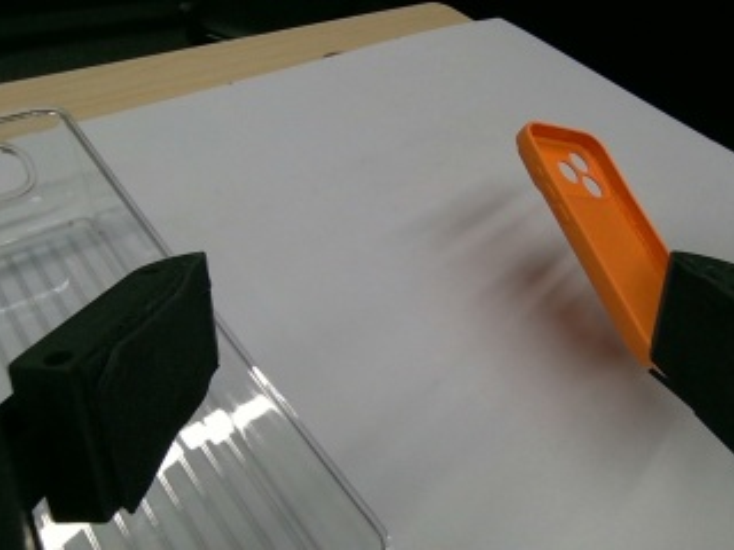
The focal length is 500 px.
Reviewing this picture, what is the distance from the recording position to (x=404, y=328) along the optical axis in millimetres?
289

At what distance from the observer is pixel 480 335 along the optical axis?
0.29 m

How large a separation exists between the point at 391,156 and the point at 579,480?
262mm

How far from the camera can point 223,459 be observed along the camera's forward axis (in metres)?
0.23

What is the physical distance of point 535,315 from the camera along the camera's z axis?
1.024 feet

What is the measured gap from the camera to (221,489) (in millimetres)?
218

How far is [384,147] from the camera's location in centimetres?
40.0

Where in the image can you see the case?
[592, 230]

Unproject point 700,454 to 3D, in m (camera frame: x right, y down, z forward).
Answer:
(0.188, 0.101, 0.265)

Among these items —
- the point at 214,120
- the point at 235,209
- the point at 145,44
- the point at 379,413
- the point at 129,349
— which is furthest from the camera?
the point at 145,44

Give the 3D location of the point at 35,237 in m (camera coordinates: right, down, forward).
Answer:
(-0.183, -0.021, 0.289)

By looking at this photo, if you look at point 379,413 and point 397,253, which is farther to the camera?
point 397,253

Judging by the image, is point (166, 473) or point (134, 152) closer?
point (166, 473)

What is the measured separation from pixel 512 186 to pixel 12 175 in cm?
34.2

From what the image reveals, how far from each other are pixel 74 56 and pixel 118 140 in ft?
4.75

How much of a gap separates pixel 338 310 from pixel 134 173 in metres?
0.17

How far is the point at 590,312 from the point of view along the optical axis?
1.053 ft

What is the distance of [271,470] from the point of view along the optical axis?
227 mm
